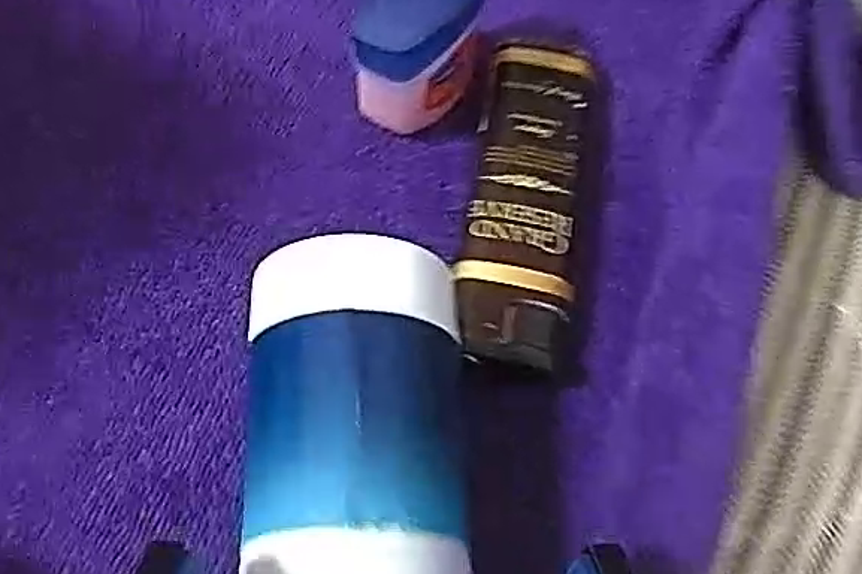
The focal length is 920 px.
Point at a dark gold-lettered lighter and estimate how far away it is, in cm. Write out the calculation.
Position in the image: (529, 213)
Edge pixels: (470, 201), (581, 215)
Apparent span = sqrt((581 - 470)**2 + (215 - 201)**2) = 112 px
True span ~ 2.2 cm
Depth = focal length * true span / apparent span = 920 * 2.2 / 112 = 18.1 cm
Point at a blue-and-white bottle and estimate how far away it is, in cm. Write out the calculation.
Position in the image: (354, 467)
Edge pixels: (244, 480), (466, 478)
Apparent span = sqrt((466 - 244)**2 + (480 - 478)**2) = 222 px
True span ~ 3.4 cm
Depth = focal length * true span / apparent span = 920 * 3.4 / 222 = 14.1 cm
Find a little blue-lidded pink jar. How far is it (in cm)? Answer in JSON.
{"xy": [419, 33], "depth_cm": 16.9}
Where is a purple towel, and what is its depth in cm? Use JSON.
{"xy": [67, 242], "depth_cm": 18.9}
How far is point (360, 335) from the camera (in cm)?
14.1
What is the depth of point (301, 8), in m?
0.214
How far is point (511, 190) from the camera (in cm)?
18.0
